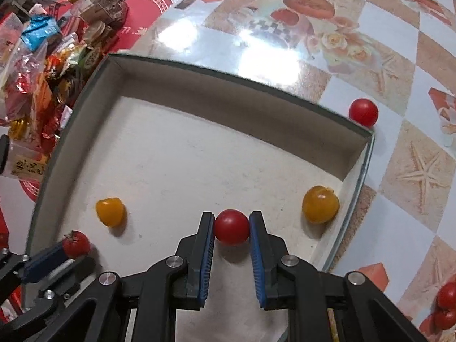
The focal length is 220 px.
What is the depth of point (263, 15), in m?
0.172
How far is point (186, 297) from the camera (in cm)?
6.4
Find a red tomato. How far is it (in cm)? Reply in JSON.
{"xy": [230, 225], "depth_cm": 11.3}
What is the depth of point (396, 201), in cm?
11.8
